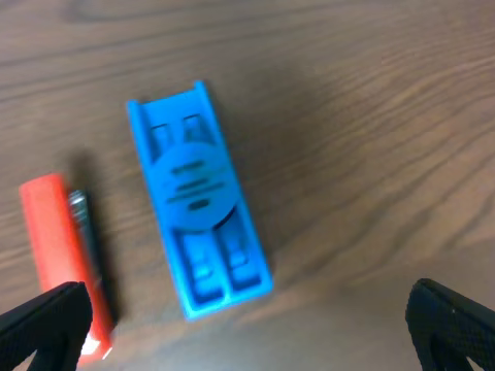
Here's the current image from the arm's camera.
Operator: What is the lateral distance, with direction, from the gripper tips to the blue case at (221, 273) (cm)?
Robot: Left 1.5cm.
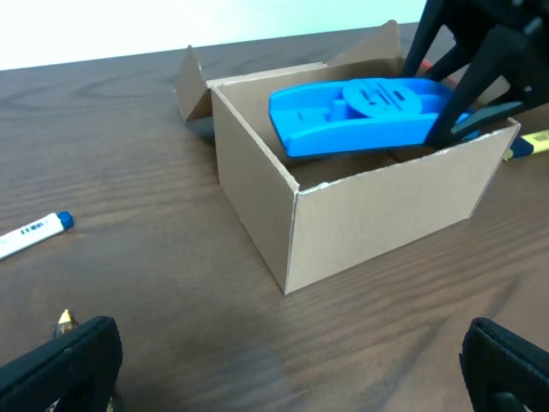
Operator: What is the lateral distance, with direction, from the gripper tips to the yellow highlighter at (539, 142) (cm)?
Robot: Right 28.3cm.
